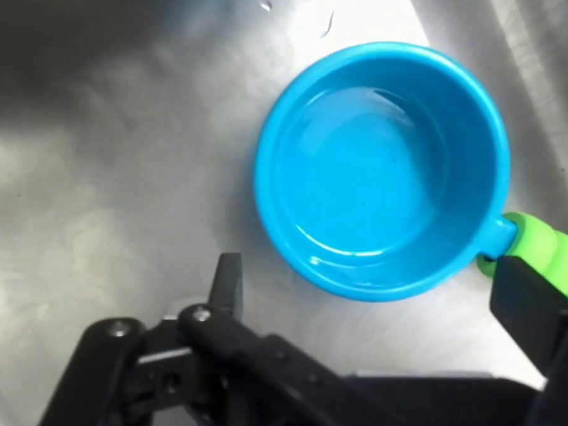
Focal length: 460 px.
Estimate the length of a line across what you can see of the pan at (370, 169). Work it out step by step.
Real span ≈ 10.3 cm
Edges: (436, 285), (440, 53)
Apparent span = √((440 - 436)² + (285 - 53)²) = 232 px
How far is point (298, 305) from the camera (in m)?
0.254
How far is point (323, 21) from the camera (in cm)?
23.3
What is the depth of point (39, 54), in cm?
22.1
